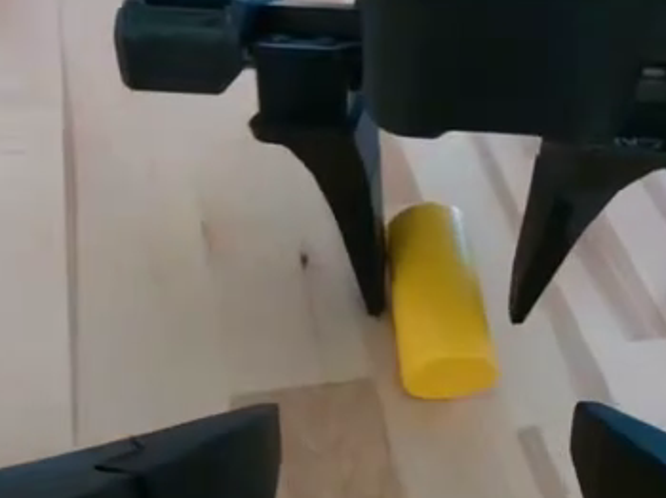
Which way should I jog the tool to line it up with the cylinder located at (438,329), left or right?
right

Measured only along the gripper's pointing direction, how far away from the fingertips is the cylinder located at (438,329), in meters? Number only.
0.083

